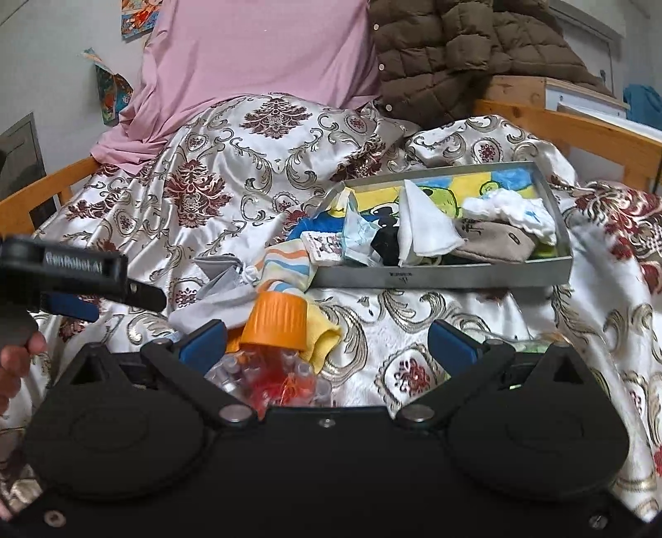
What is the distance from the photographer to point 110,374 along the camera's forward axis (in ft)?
0.20

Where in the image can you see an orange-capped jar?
(275,319)

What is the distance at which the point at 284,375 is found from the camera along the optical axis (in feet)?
0.75

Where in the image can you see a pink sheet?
(248, 54)

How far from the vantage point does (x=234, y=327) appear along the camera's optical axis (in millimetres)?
258

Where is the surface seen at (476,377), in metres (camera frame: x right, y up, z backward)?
(0.037, -0.031, -0.070)

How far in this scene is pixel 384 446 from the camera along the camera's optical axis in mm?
49

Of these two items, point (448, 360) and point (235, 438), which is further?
point (448, 360)

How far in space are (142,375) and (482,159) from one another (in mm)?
528

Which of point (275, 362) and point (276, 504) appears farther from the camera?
point (275, 362)

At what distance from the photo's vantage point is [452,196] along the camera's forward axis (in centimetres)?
40.1

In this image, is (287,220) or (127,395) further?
(287,220)

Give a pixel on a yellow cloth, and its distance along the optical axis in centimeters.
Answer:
(323, 331), 27.3 centimeters

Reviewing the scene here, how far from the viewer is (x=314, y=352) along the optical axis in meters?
0.27

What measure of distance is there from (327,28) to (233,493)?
4.533 ft

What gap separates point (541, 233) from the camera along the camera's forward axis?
0.908ft

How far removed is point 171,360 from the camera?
0.07 meters

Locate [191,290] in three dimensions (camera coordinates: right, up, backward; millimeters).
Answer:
(-183, -43, -377)

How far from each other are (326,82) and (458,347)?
49.11 inches

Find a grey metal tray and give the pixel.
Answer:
(447, 278)

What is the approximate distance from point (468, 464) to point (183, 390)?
0.06 meters
